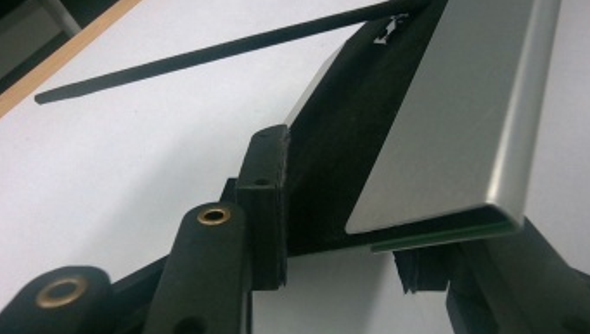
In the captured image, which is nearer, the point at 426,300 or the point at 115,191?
the point at 426,300

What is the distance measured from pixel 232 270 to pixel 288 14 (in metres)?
0.295

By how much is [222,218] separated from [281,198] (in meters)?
0.014

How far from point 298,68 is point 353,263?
155 mm

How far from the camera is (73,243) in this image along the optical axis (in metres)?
0.211

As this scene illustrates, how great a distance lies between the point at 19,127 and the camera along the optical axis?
312 mm

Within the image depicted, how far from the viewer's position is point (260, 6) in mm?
343

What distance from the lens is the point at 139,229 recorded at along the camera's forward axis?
20.5 centimetres

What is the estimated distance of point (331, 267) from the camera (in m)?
0.159

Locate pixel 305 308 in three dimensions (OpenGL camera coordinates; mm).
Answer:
(4, -58, -152)

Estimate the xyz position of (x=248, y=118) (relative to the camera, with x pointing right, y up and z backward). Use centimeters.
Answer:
(-2.9, 3.1, -24.2)

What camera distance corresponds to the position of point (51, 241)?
21.7cm

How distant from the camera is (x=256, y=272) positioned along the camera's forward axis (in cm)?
8.3

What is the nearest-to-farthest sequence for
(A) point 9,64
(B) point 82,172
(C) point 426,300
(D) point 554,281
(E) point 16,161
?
(D) point 554,281 < (C) point 426,300 < (B) point 82,172 < (E) point 16,161 < (A) point 9,64

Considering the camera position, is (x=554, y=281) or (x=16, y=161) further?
(x=16, y=161)

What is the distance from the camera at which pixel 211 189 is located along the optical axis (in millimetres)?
210

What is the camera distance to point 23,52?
4.993 ft

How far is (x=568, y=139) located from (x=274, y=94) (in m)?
0.168

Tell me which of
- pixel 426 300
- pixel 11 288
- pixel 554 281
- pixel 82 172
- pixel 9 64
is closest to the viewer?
pixel 554 281

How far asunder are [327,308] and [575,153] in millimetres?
131

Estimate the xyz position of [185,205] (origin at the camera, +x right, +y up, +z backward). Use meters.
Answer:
(-0.059, -0.021, -0.207)

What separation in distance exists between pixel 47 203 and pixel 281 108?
0.517 feet
